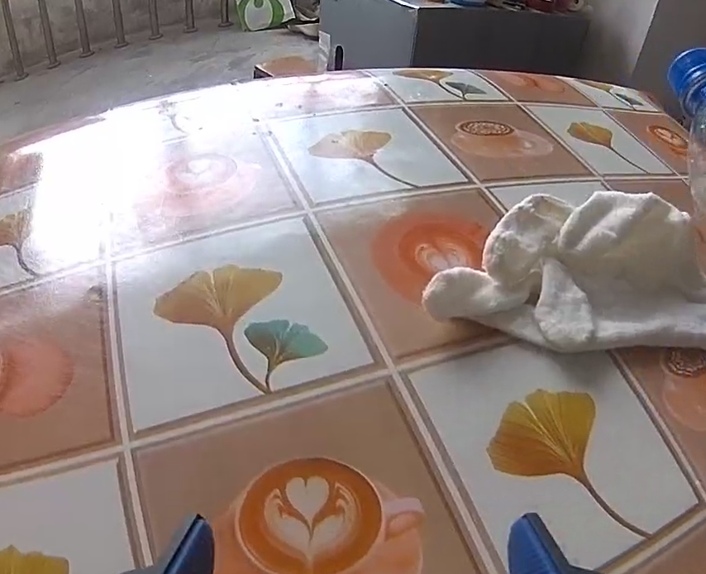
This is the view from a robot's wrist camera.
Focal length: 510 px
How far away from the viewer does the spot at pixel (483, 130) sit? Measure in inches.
Approximately 12.9 in.
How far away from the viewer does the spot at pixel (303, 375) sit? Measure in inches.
Approximately 7.0 in.
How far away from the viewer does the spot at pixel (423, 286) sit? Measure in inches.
Approximately 8.5 in.
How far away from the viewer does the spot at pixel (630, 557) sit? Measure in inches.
Approximately 5.3 in.
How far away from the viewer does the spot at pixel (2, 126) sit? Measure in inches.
Approximately 55.2 in.
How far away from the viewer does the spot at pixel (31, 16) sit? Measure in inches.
Approximately 62.0 in.
